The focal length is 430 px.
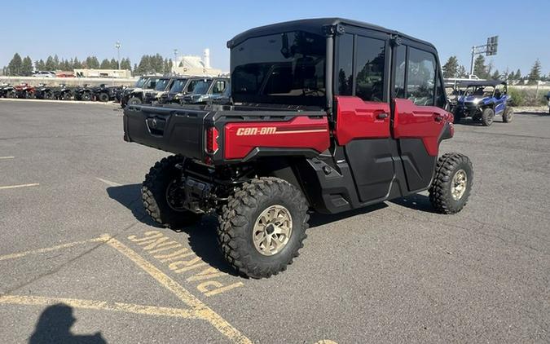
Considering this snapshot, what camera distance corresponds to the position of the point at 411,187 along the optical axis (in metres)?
5.28

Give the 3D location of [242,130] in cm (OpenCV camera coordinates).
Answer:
(-26, -34, 343)

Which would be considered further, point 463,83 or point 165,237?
point 463,83

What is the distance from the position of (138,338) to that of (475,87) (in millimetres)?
22206

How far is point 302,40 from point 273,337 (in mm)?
2878

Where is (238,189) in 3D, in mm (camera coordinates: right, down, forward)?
(-332, 158, 3855)

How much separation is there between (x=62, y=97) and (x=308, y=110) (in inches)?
1514

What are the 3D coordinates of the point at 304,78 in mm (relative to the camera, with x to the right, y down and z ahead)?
(305, -969, 4430)

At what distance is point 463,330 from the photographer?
310cm

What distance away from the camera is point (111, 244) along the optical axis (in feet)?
15.1

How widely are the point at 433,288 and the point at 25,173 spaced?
7388mm

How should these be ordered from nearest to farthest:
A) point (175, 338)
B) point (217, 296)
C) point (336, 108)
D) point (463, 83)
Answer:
point (175, 338) < point (217, 296) < point (336, 108) < point (463, 83)

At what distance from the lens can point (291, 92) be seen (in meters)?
4.60

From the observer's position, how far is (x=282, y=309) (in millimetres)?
3344

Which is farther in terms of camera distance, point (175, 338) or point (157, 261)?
point (157, 261)

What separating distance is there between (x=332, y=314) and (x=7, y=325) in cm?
234

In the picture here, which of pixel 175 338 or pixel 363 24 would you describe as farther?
pixel 363 24

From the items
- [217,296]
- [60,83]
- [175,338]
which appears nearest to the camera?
[175,338]

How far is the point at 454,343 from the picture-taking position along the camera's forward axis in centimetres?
294

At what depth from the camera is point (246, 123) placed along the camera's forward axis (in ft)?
11.4

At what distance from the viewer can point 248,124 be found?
11.4ft

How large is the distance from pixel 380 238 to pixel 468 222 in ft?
4.96

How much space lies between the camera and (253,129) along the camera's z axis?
3.50 m
